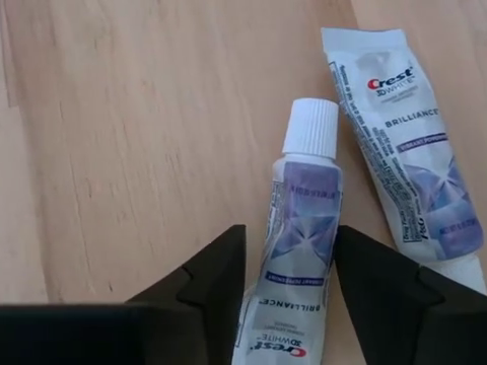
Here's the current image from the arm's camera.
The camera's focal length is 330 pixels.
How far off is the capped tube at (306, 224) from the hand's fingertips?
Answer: roughly 0.013 m
